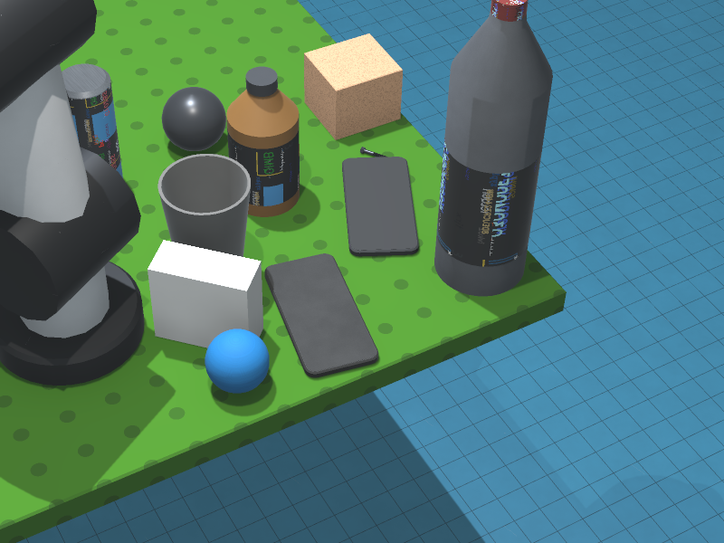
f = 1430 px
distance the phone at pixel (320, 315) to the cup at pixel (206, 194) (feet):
0.5
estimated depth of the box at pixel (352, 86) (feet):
4.8
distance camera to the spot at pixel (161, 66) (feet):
5.3
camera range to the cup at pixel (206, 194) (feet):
4.4
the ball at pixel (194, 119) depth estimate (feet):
4.8
